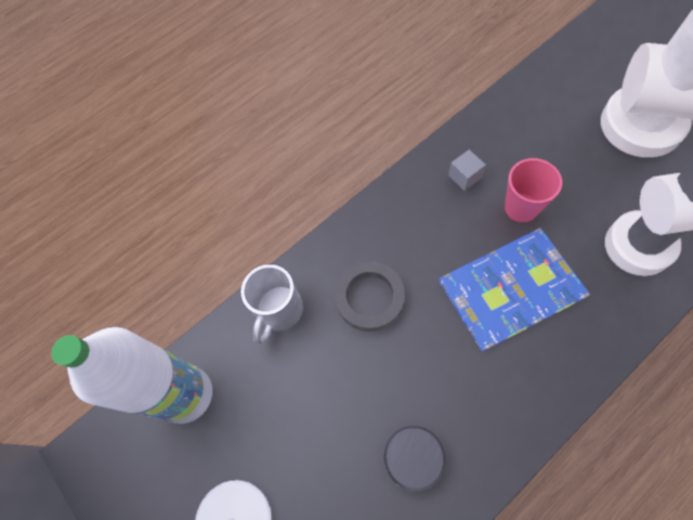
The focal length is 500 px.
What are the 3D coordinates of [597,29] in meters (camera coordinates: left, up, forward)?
(-0.504, 0.463, 0.999)

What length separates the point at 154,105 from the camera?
2.15 meters

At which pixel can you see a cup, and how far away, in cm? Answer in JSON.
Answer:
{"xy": [531, 186], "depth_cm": 84.3}

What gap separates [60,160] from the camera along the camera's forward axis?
206.9 cm

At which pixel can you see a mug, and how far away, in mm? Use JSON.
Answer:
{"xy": [269, 297], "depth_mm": 828}

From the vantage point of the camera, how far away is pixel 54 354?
494 millimetres

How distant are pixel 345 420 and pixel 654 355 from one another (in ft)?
4.21

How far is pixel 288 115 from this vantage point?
2065 millimetres

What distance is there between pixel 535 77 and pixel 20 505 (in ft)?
3.56

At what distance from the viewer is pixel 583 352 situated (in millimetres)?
755

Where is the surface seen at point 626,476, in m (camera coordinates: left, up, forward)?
(-0.816, -0.630, 1.448)

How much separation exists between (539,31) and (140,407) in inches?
86.56

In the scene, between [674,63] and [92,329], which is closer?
[674,63]

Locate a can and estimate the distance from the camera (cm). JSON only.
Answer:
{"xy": [415, 458], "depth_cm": 68.4}

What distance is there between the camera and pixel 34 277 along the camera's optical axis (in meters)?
1.86

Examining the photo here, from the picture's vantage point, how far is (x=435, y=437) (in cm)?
69.5

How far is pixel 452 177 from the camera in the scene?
887 mm

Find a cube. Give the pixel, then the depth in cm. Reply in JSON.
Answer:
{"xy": [467, 169], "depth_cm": 84.9}

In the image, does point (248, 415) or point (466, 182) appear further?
point (466, 182)

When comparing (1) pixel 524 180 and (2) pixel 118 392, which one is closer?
(2) pixel 118 392

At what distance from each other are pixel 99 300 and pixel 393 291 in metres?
1.41
